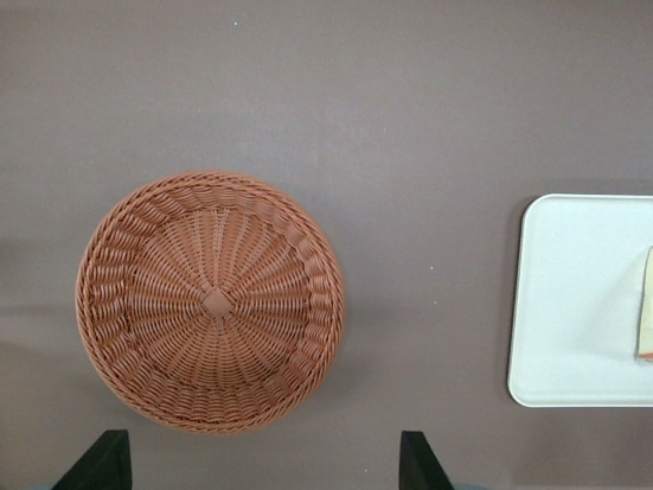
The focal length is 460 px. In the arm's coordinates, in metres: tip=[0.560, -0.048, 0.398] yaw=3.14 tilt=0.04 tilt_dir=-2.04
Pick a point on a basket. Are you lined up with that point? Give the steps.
Basket: at (211, 303)
Spot straight below the gripper: (285, 292)
Offset right in the picture ≈ -0.087 m
Offset up in the picture ≈ -0.010 m
Picture right, in the arm's axes = (cos(yaw), sin(yaw)) = (cos(3.14), sin(3.14)) = (-1.000, 0.002)
Picture up, in the arm's axes = (-sin(yaw), cos(yaw)) = (-0.002, -1.000)
Move = offset right × picture right + offset up × picture up = -0.087 × (-1.000, 0.002) + (-0.010) × (-0.002, -1.000) = (0.087, 0.010) m
New position = tip + move = (0.560, -0.048) + (0.087, 0.010) = (0.647, -0.038) m
Distance to move = √(0.087² + 0.010²) = 0.088 m
Lined up (within 0.02 m)? 0.088 ≥ 0.02, so no
